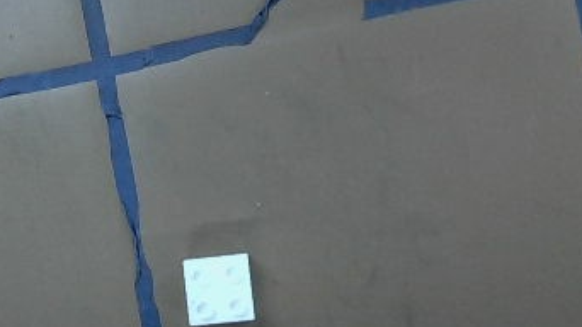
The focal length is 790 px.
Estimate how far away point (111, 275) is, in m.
0.404
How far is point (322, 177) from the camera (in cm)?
39.3
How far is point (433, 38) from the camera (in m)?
0.389
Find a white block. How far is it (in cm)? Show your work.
Position in the image: (215, 281)
Edges: (185, 293), (250, 287)
Apparent size = √((250 − 185)² + (293 − 287)²) = 65 px
Physical size ≈ 3.1 cm
Distance from the camera = focal length × physical size / apparent size = 790 × 3.1 / 65 = 37.7 cm
